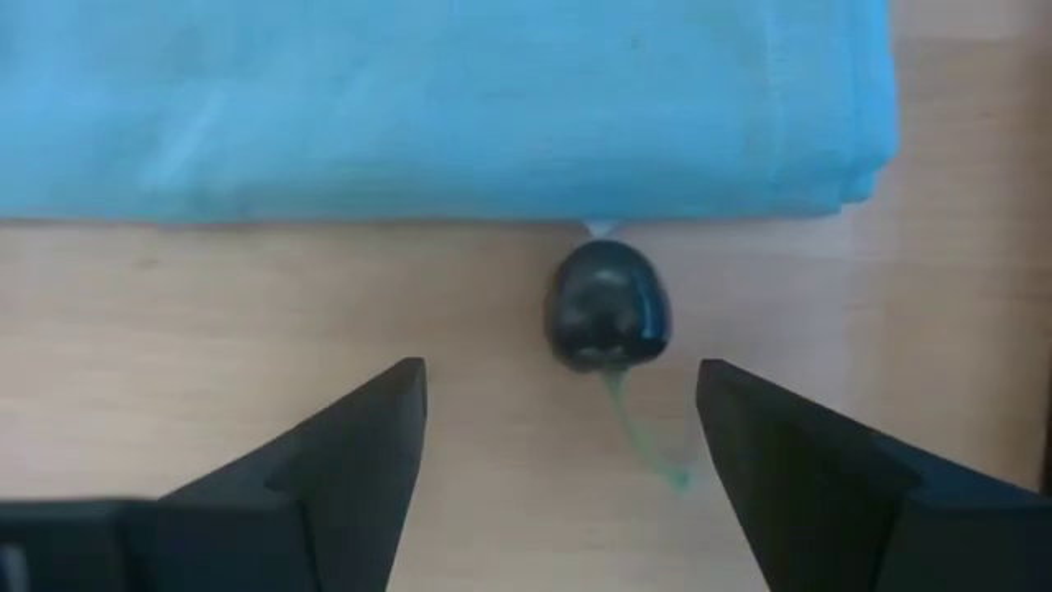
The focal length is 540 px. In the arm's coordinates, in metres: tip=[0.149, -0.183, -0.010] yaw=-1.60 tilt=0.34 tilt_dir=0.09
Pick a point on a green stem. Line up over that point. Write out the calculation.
Green stem: at (617, 388)
Where the gripper would land: (574, 379)
Error right in the picture ≈ 0.010 m
Error up in the picture ≈ -0.002 m
Picture right, in the arm's axes = (cos(yaw), sin(yaw)) = (cos(-1.60), sin(-1.60)) = (-0.029, -1.000)
Picture up, in the arm's axes = (-sin(yaw), cos(yaw)) = (1.000, -0.029)
Move = error right · picture right + error up · picture up = 0.010 · (-0.029, -1.000) + (-0.002) · (1.000, -0.029) = (-0.002, -0.010) m
Target = tip + move = (0.149, -0.183) + (-0.002, -0.010) = (0.147, -0.193) m
Length of the move = √((-0.002)² + (-0.010)²) = 0.010 m
Lined up already (within 0.02 m)? 0.010 < 0.02, so yes
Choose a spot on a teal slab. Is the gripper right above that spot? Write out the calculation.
Teal slab: at (442, 99)
Where the gripper would land: (574, 379)
Error right in the picture ≈ -0.027 m
Error up in the picture ≈ 0.058 m
Picture right, in the arm's axes = (cos(yaw), sin(yaw)) = (cos(-1.60), sin(-1.60)) = (-0.029, -1.000)
Picture up, in the arm's axes = (-sin(yaw), cos(yaw)) = (1.000, -0.029)
Move = error right · picture right + error up · picture up = -0.027 · (-0.029, -1.000) + 0.058 · (1.000, -0.029) = (0.059, 0.025) m
Target = tip + move = (0.149, -0.183) + (0.059, 0.025) = (0.208, -0.158) m
Length of the move = √(0.059² + 0.025²) = 0.064 m
Lined up (within 0.02 m)? 0.064 ≥ 0.02, so no
